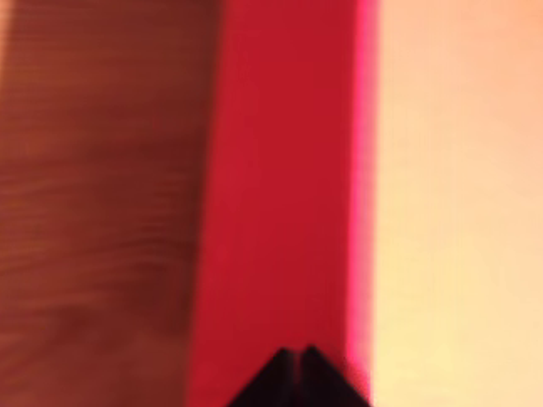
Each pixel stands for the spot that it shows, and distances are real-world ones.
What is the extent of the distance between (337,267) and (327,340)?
12 millimetres

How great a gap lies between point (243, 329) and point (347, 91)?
1.94 inches

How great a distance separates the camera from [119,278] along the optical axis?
0.984 ft

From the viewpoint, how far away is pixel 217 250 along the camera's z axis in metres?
0.161

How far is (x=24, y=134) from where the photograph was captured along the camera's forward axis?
0.924ft

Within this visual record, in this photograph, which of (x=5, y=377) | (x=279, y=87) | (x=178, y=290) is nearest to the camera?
(x=279, y=87)

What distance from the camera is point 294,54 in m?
0.154

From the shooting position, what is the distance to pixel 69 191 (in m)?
0.290

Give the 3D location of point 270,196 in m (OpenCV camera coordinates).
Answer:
(0.000, -0.001, 0.149)

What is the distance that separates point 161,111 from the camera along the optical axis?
325 mm

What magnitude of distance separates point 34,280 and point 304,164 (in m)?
0.166

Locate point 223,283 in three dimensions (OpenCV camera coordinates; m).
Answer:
(-0.010, 0.017, 0.156)

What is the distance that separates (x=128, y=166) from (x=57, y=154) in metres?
0.031

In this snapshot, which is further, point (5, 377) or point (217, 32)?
point (217, 32)

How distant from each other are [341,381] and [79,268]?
19.3 cm

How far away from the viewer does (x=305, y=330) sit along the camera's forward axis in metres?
0.130

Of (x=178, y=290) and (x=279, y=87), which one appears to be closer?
(x=279, y=87)

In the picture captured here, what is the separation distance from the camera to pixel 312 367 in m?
0.120

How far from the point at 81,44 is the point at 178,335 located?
0.125 m

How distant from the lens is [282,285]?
0.456 ft

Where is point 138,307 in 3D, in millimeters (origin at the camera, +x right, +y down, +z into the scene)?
(-53, 42, 303)

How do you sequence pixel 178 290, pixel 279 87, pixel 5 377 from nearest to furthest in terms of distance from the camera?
1. pixel 279 87
2. pixel 5 377
3. pixel 178 290
